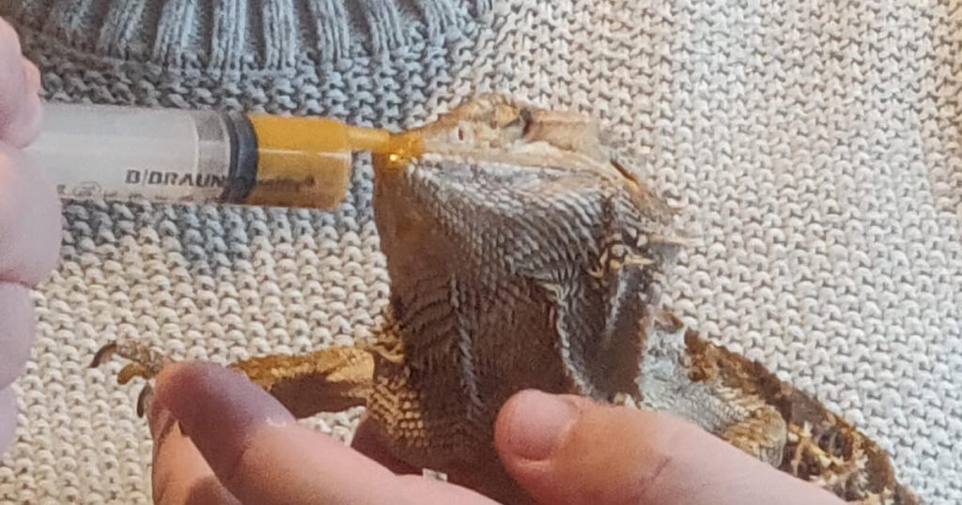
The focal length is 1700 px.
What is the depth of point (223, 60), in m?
0.412
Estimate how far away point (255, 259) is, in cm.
43.2
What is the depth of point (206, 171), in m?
0.301
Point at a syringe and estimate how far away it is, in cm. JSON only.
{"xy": [202, 155], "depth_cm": 30.1}
